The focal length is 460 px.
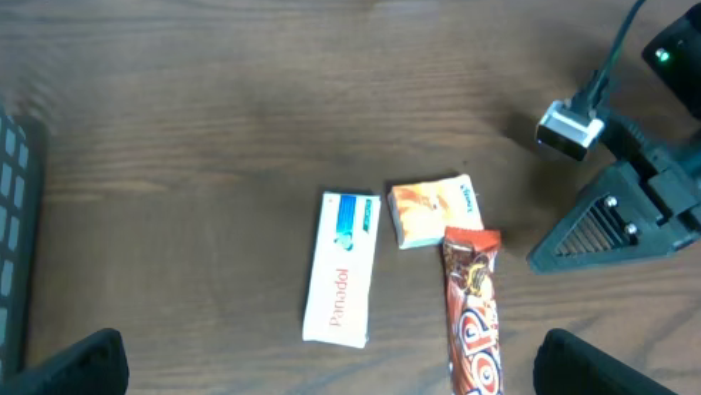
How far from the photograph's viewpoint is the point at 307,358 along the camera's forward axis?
0.382m

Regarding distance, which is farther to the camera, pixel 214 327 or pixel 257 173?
pixel 257 173

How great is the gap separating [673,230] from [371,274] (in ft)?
0.725

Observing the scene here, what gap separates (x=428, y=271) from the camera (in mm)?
417

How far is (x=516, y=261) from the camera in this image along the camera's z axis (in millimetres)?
426

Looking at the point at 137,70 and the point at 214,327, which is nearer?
the point at 214,327

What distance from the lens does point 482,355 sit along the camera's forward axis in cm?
38.1

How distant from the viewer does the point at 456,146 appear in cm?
46.7

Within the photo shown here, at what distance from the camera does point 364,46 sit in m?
0.509

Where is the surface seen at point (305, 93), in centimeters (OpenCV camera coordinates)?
(-4.7, -10.9, 48.0)

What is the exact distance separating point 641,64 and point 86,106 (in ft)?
1.967

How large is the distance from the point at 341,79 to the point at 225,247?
0.213 meters

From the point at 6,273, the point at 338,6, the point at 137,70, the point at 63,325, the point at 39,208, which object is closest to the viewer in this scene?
the point at 6,273

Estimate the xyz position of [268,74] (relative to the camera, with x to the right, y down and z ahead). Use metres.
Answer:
(-0.087, -0.130, 0.485)

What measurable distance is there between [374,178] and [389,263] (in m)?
0.083

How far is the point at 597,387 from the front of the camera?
76 millimetres

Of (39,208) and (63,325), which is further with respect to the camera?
(39,208)

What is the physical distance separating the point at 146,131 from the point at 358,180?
217 mm

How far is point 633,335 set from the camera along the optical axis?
1.339 ft

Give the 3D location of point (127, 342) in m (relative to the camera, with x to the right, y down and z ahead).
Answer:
(-0.185, 0.121, 0.376)

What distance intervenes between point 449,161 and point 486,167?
36 millimetres

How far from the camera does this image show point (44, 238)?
0.403 m

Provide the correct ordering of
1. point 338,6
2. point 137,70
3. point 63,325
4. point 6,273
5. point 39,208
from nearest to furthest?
point 6,273 → point 63,325 → point 39,208 → point 137,70 → point 338,6
